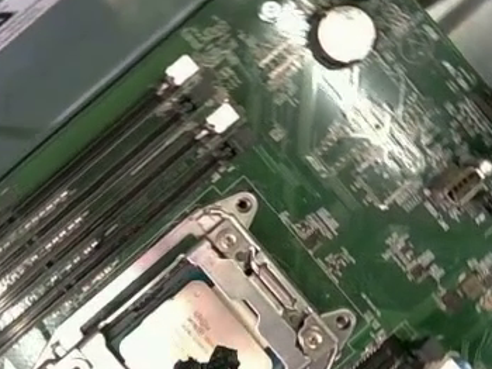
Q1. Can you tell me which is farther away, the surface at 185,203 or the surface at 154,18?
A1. surface at 185,203

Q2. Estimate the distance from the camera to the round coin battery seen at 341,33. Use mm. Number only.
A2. 201

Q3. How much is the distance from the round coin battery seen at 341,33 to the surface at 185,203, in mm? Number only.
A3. 81

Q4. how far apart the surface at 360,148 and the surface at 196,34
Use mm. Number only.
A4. 73

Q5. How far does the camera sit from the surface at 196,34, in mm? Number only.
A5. 198

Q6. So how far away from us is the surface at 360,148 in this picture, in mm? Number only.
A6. 210

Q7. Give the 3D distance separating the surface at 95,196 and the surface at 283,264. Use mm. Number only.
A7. 72

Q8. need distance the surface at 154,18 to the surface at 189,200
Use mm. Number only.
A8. 65

